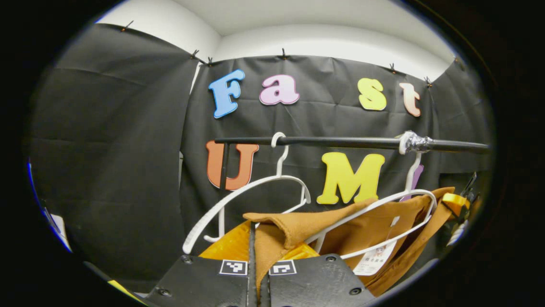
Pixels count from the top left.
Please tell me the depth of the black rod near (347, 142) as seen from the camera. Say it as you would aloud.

Twenty centimetres.

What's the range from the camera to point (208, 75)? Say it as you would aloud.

Eighty-four centimetres.

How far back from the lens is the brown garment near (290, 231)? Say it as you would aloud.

Ten centimetres.

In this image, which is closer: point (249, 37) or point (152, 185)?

Point (152, 185).

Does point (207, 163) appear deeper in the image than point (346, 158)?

Yep.

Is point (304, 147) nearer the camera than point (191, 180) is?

Yep.

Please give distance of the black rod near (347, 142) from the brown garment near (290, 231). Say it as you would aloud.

Sixteen centimetres.

